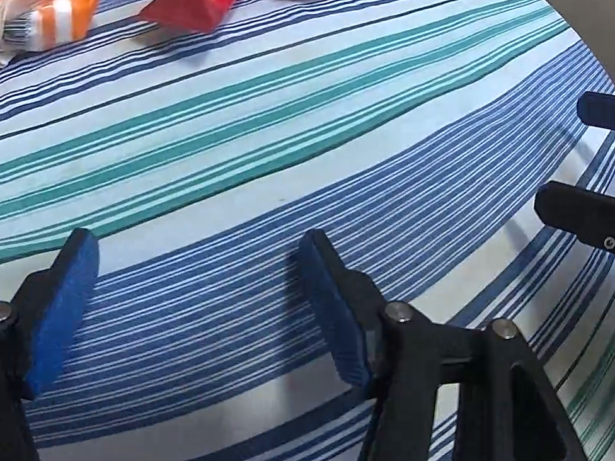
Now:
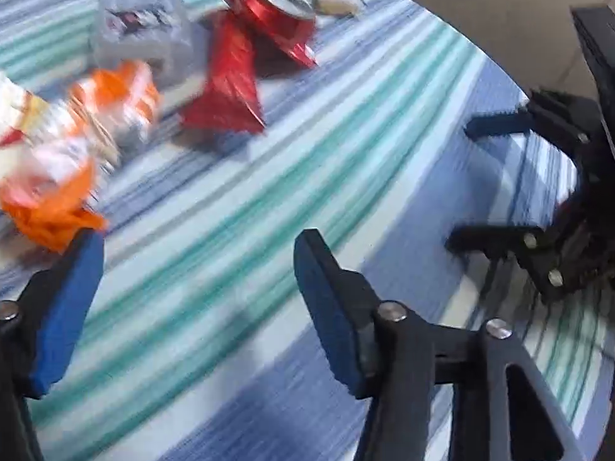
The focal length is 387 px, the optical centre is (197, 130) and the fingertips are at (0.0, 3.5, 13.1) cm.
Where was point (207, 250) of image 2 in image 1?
[103, 142]
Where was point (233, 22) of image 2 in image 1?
out of view
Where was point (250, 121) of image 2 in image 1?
[208, 24]
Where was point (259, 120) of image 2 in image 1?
[216, 22]
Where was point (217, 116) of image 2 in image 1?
[172, 15]
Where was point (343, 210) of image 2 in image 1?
[289, 139]
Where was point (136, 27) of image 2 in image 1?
out of view
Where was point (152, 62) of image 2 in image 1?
out of view
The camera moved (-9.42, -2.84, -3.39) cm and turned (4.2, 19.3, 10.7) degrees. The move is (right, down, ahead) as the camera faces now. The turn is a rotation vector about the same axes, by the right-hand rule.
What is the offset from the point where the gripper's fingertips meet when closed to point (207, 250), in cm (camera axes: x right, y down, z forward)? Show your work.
Same point in image 1: (103, 142)
Lens distortion: small
Corrected for the turn = (103, 142) rotated by (-4.2, -19.3, -10.7) degrees = (-47, 208)
Parallax in x = -47 - 207 = -254 px
Pixels from centre = -47 - 197 = -244 px
Depth = (focal length · move right - pixels from centre · move ahead) / parallax = (387 · (-9.42) - (-244) · (-3.39)) / (-254) = (-3645.54 - 827.16) / (-254) = -4472.7 / (-254) = 17.6 cm
Right of the camera = (x - centre x) · depth / focal length = (207 - 197) · 17.6 / 387 = 0.5 cm
Down from the camera = (y - centre y) · depth / focal length = (250 - 130) · 17.6 / 387 = 5.5 cm
From the fingertips = (right, down, depth) - fingertips = (0.5, 5.5, 17.6) - (0.0, 3.5, 13.1) = (0.5, 2.0, 4.5) cm
Between the fingers? no
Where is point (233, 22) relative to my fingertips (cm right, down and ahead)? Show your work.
Same point in image 1: out of view, so can't triangulate
Depth by eye ≈ 24.5 cm
Right of the camera ≈ 2.4 cm
Down from the camera ≈ -7.1 cm
From the fingertips = (right, down, depth) - fingertips = (2.4, -7.1, 24.5) - (0.0, 3.5, 13.1) = (2.4, -10.6, 11.4) cm
Between the fingers? no
